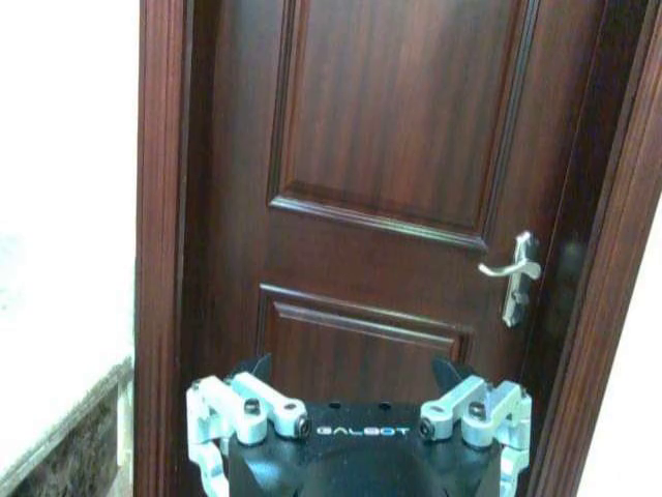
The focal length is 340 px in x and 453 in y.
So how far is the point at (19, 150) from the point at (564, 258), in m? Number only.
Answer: 0.914
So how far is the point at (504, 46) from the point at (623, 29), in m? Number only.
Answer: 0.170
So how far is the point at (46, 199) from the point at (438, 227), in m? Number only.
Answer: 0.667
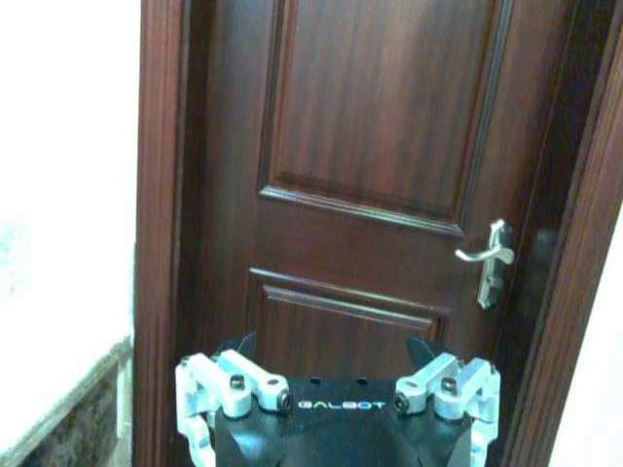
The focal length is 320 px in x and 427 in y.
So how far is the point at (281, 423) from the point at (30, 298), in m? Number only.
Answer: 0.600
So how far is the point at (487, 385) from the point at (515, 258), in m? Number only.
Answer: 0.585
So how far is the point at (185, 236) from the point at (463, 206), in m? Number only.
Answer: 0.544
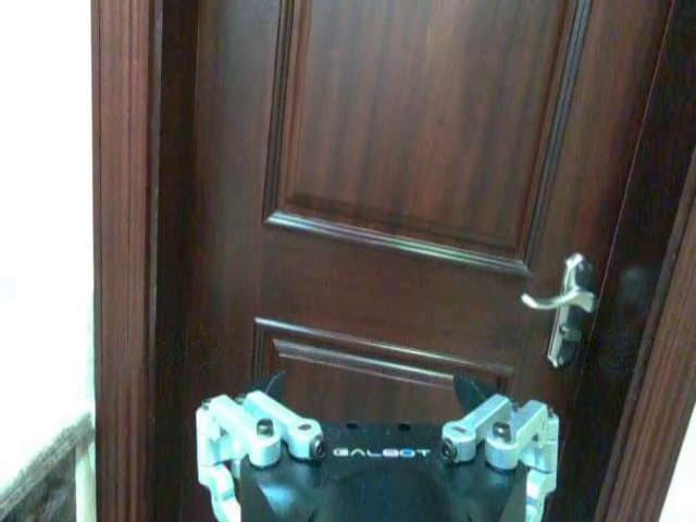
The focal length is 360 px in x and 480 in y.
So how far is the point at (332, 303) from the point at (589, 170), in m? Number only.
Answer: 0.422
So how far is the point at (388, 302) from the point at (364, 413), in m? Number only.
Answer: 0.150
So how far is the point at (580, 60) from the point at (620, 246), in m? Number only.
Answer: 0.214
